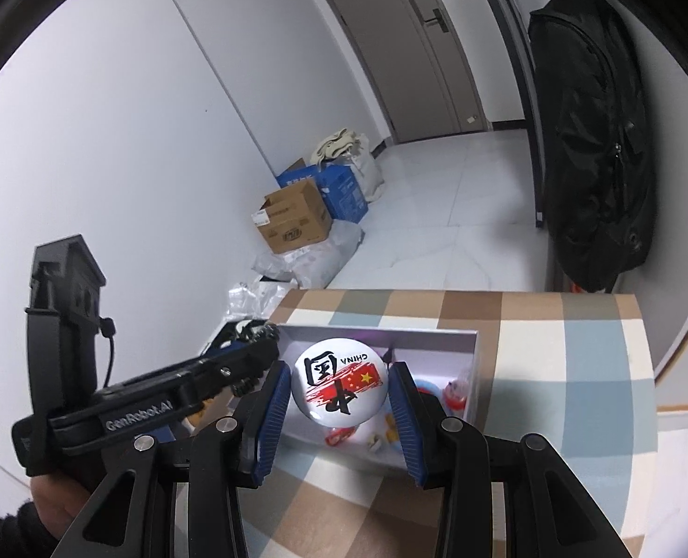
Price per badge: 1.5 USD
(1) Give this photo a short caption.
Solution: Gripper above a checked tabletop
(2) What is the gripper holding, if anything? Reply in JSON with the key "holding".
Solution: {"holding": "round white badge with a red flag design"}
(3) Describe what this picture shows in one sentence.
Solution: A black gripper holds a round badge over an open box of small items on a checked tabletop, with cardboard boxes, plastic bags and a door in the background.
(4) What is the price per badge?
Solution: 1.5 USD
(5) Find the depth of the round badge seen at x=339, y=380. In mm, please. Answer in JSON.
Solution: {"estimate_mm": 108}
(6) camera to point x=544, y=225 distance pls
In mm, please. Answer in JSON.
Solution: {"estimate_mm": 850}
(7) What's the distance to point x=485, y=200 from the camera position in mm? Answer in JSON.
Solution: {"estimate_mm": 1150}
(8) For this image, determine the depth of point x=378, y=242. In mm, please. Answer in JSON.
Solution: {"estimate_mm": 1218}
